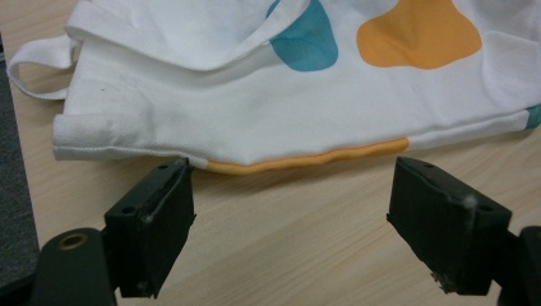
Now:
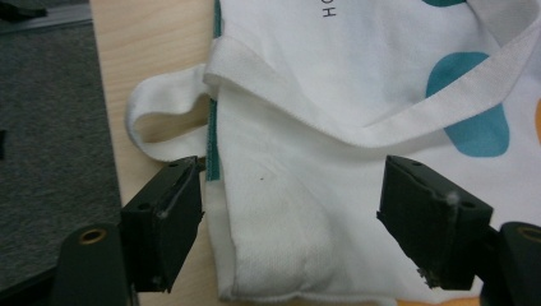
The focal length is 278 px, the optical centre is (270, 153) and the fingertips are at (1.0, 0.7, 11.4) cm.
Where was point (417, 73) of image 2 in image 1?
[257, 16]
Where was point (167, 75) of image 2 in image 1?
[48, 40]
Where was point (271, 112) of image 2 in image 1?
[130, 55]
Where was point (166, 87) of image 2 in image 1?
[47, 47]
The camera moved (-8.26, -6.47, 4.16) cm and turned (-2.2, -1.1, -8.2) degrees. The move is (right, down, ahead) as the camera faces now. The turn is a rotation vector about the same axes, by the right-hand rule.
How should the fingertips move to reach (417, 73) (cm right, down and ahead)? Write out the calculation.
In image 1: (257, 16)
Lens distortion: small
Without the rotation = (257, 16) rotated by (2.2, 1.1, 8.2) degrees = (283, 2)
Parallax in x = 283 - 417 = -134 px
Pixels from centre = 283 - 270 = 13 px
Depth = (focal length · move right - pixels from centre · move ahead) / parallax = (278 · (-8.26) - 13 · 4.16) / (-134) = (-2296.28 - 54.08) / (-134) = -2350.36 / (-134) = 17.5 cm
Right of the camera ≈ 9.4 cm
Down from the camera ≈ -5.1 cm
Offset = (right, down, depth) - fingertips = (9.4, -5.1, 17.5) - (1.0, 0.7, 11.4) = (8.4, -5.8, 6.1) cm
Would the fingertips close on that exact spot? no
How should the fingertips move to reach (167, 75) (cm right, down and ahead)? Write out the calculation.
In image 1: (48, 40)
Lens distortion: small
Without the rotation = (48, 40) rotated by (2.2, 1.1, 8.2) degrees = (72, -1)
Parallax in x = 72 - 167 = -95 px
Pixels from centre = 72 - 270 = -198 px
Depth = (focal length · move right - pixels from centre · move ahead) / parallax = (278 · (-8.26) - (-198) · 4.16) / (-95) = (-2296.28 - (-823.68)) / (-95) = -1472.6 / (-95) = 15.5 cm
Right of the camera = (x - centre x) · depth / focal length = (167 - 270) · 15.5 / 278 = -5.7 cm
Down from the camera = (y - centre y) · depth / focal length = (75 - 153) · 15.5 / 278 = -4.3 cm
Offset = (right, down, depth) - fingertips = (-5.7, -4.3, 15.5) - (1.0, 0.7, 11.4) = (-6.7, -5.0, 4.1) cm
Would the fingertips close on that exact spot? no
